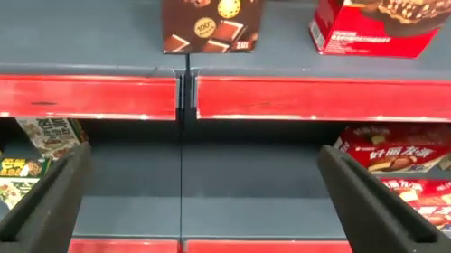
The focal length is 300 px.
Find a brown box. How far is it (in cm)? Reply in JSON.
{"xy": [210, 26], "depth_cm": 27.3}
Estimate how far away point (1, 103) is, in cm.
28.3
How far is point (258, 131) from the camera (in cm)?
79.2
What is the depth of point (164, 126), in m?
0.785
